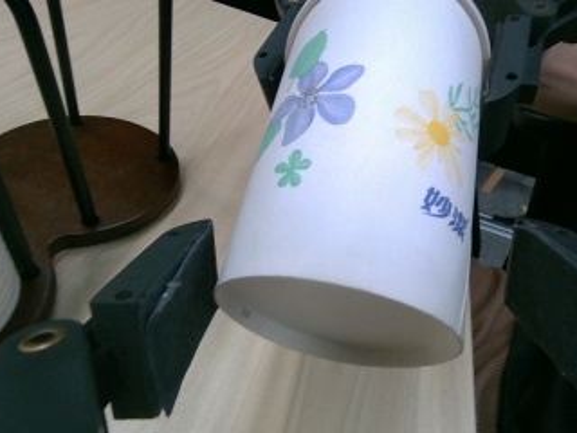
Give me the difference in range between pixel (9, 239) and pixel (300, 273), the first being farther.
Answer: ~93 millimetres
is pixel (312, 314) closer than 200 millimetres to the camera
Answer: yep
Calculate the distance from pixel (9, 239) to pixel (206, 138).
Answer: ~158 millimetres
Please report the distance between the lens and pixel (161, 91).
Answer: ~221 millimetres
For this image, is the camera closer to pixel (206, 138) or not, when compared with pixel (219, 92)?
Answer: yep
